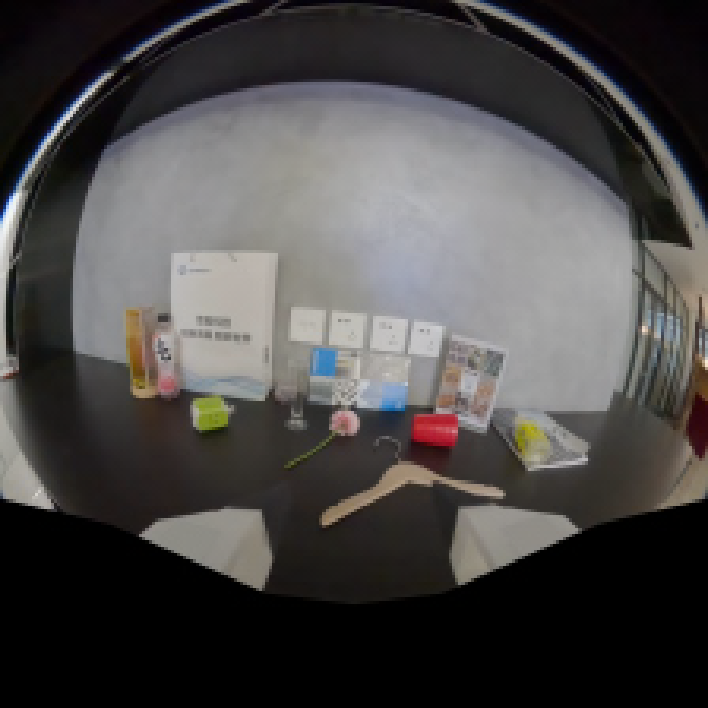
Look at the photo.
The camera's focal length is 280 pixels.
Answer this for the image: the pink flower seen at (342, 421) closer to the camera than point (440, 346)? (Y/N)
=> Y.
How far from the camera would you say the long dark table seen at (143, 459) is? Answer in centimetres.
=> Roughly 35.0 cm.
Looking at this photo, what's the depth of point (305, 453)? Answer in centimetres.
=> Roughly 48.0 cm.
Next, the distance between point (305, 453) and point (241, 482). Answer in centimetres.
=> Roughly 13.6 cm.
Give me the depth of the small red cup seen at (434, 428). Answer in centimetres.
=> Roughly 52.0 cm.
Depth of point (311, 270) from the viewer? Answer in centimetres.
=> Roughly 64.9 cm.
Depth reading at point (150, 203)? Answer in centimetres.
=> Roughly 57.4 cm.
